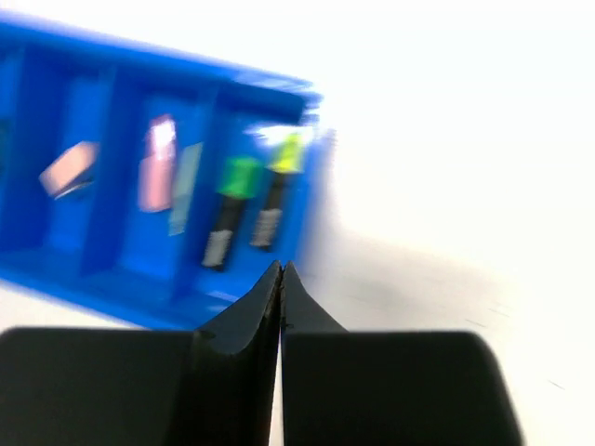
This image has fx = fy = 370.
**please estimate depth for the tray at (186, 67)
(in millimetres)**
251 millimetres

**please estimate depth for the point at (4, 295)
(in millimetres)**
382 millimetres

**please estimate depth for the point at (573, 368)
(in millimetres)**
314 millimetres

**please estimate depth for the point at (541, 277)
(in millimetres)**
310 millimetres

